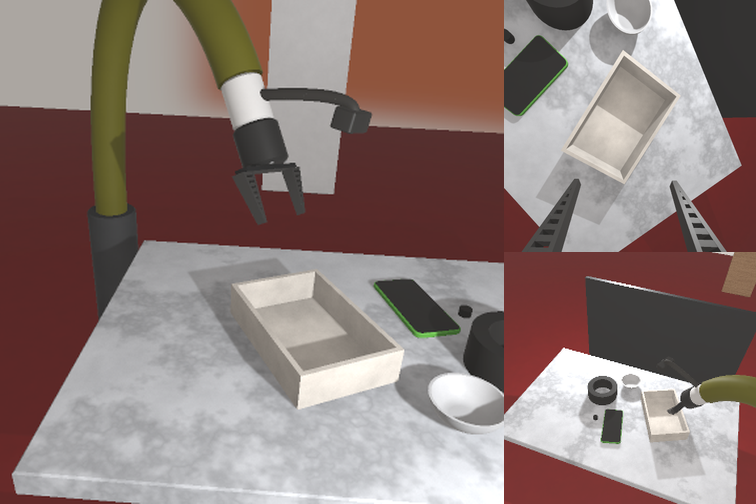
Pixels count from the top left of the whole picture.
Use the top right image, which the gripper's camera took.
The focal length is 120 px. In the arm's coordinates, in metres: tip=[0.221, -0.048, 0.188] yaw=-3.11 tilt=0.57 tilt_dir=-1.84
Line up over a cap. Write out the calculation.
Cap: at (506, 36)
Spot straight below the gripper: (612, 148)
Error right in the image ~ -0.181 m
Error up in the image ~ 0.203 m
Image right, in the arm's axes = (cos(yaw), sin(yaw)) = (cos(-3.11), sin(-3.11)) = (-1.000, -0.032)
Image up, in the arm's axes = (-sin(yaw), cos(yaw)) = (0.032, -1.000)
Move = error right * image right + error up * image up = -0.181 * (-1.000, -0.032) + 0.203 * (0.032, -1.000) = (0.187, -0.197) m
Goal = tip + move = (0.221, -0.048) + (0.187, -0.197) = (0.408, -0.245) m
Distance to move = sqrt(0.187**2 + (-0.197)**2) = 0.272 m
Lined up before the move (within 0.02 m)? 0.272 >= 0.02, so no
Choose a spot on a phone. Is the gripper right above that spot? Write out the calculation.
Phone: at (527, 76)
Spot straight below the gripper: (612, 148)
Error right in the image ~ -0.155 m
Error up in the image ~ 0.139 m
Image right, in the arm's axes = (cos(yaw), sin(yaw)) = (cos(-3.11), sin(-3.11)) = (-1.000, -0.032)
Image up, in the arm's axes = (-sin(yaw), cos(yaw)) = (0.032, -1.000)
Move = error right * image right + error up * image up = -0.155 * (-1.000, -0.032) + 0.139 * (0.032, -1.000) = (0.159, -0.134) m
Goal = tip + move = (0.221, -0.048) + (0.159, -0.134) = (0.380, -0.182) m
Distance to move = sqrt(0.159**2 + (-0.134)**2) = 0.208 m
Lined up (within 0.02 m)? 0.208 >= 0.02, so no
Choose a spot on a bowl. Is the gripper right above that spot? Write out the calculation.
Bowl: at (629, 11)
Spot straight below the gripper: (612, 148)
Error right in the image ~ 0.035 m
Error up in the image ~ 0.274 m
Image right, in the arm's axes = (cos(yaw), sin(yaw)) = (cos(-3.11), sin(-3.11)) = (-1.000, -0.032)
Image up, in the arm's axes = (-sin(yaw), cos(yaw)) = (0.032, -1.000)
Move = error right * image right + error up * image up = 0.035 * (-1.000, -0.032) + 0.274 * (0.032, -1.000) = (-0.026, -0.275) m
Goal = tip + move = (0.221, -0.048) + (-0.026, -0.275) = (0.195, -0.323) m
Distance to move = sqrt((-0.026)**2 + (-0.275)**2) = 0.276 m
Lined up (within 0.02 m)? 0.276 >= 0.02, so no
